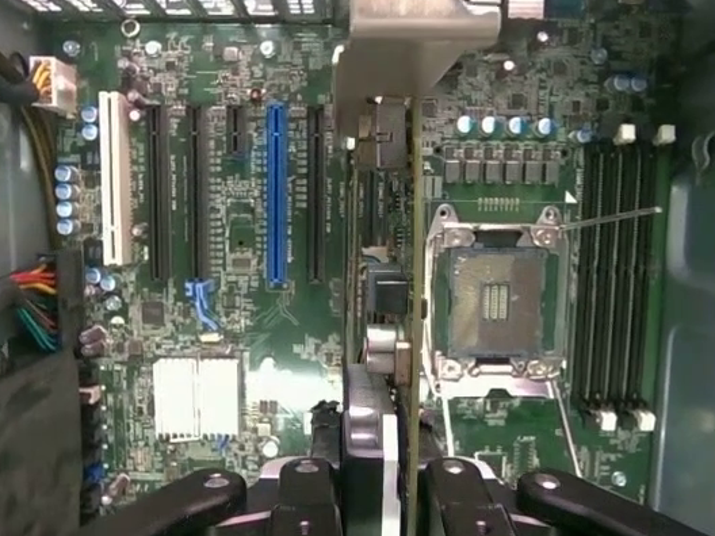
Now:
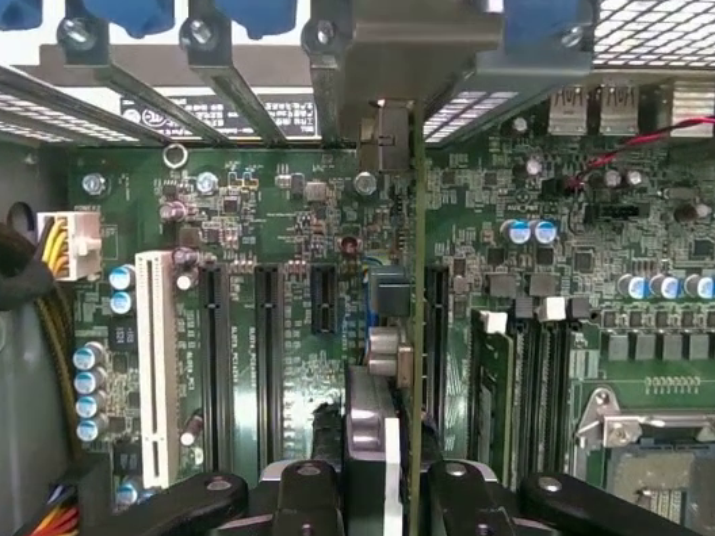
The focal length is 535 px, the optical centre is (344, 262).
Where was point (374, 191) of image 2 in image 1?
[273, 54]
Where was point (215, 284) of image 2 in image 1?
[157, 117]
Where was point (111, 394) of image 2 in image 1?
[83, 205]
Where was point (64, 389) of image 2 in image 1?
[47, 194]
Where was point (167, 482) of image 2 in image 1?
[121, 262]
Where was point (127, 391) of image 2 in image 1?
[95, 203]
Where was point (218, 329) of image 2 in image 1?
[159, 150]
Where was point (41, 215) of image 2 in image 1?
[32, 58]
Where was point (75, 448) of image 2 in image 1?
[56, 243]
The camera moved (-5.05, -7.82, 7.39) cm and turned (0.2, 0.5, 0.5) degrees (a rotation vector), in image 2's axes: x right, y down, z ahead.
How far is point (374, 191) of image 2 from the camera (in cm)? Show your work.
In image 1: (273, 54)
Lens distortion: small
Corrected for the turn = (273, 54) rotated by (-0.2, -0.5, -0.5) degrees = (267, 57)
Disparity in y = 57 - 191 = -134 px
Pixels from centre = 57 - 262 = -205 px
Depth = (focal length * move down - pixels from centre * move ahead) / disparity = (535 * (-7.82) - (-205) * 7.39) / (-134) = (-4183.7 - (-1514.95)) / (-134) = -2668.75 / (-134) = 19.9 cm
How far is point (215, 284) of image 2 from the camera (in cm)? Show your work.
In image 1: (157, 117)
Lens distortion: small
Corrected for the turn = (157, 117) rotated by (-0.2, -0.5, -0.5) degrees = (151, 120)
Disparity in y = 120 - 284 = -164 px
Pixels from centre = 120 - 262 = -142 px
Depth = (focal length * move down - pixels from centre * move ahead) / disparity = (535 * (-7.82) - (-142) * 7.39) / (-164) = (-4183.7 - (-1049.38)) / (-164) = -3134.32 / (-164) = 19.1 cm
